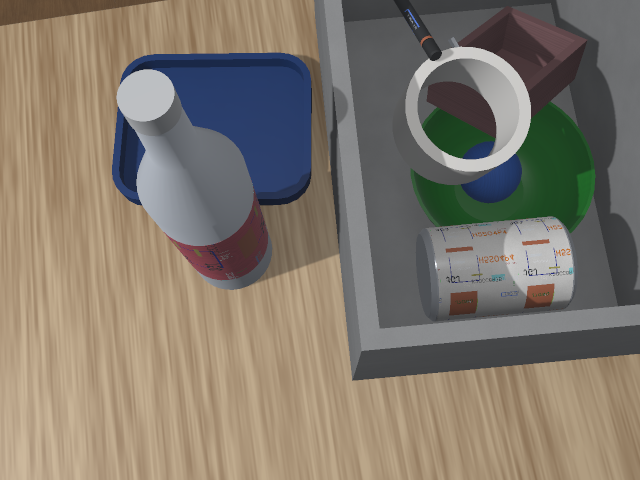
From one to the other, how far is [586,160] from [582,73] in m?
0.100

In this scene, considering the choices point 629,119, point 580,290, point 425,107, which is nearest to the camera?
point 629,119

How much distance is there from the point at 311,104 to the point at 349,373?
0.267 m

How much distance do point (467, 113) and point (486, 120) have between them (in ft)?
0.063

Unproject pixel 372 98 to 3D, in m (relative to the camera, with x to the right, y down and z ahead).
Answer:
(0.053, -0.143, 0.669)

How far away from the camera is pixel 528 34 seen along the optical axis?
1.994ft

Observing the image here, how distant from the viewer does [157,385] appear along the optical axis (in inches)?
23.46

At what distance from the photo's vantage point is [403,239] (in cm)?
62.6

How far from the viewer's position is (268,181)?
646 mm

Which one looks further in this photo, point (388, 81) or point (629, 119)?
point (388, 81)

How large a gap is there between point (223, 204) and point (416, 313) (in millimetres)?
246

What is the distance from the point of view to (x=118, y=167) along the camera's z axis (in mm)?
638

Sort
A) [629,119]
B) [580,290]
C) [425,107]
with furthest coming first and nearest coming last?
1. [425,107]
2. [580,290]
3. [629,119]

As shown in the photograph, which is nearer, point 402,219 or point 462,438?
point 462,438

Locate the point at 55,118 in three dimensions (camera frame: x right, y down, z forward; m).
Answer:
(-0.269, -0.124, 0.674)

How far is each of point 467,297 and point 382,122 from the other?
0.238 metres

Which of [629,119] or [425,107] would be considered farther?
[425,107]

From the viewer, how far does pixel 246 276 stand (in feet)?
1.932

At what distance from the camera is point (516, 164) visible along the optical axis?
23.16 inches

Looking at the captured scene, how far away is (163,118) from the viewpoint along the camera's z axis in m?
0.341

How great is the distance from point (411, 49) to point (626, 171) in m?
0.248

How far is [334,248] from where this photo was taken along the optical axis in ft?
2.062

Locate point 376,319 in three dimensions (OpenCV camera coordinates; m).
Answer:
(0.033, 0.047, 0.387)
